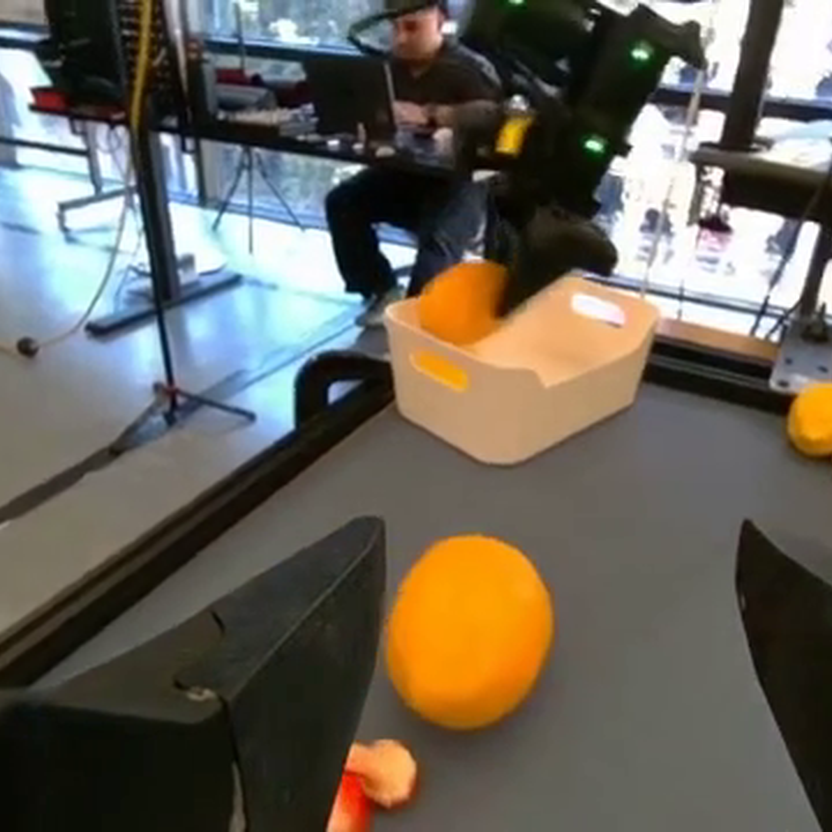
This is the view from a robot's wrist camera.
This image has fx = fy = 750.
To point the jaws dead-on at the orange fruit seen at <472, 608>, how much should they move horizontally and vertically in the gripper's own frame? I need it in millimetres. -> 21 mm left, 124 mm down
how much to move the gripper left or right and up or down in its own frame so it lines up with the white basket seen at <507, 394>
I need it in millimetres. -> 5 mm left, 96 mm down
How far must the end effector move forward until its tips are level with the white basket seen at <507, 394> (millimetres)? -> around 378 mm
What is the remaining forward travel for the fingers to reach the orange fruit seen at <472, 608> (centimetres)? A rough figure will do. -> around 17 cm
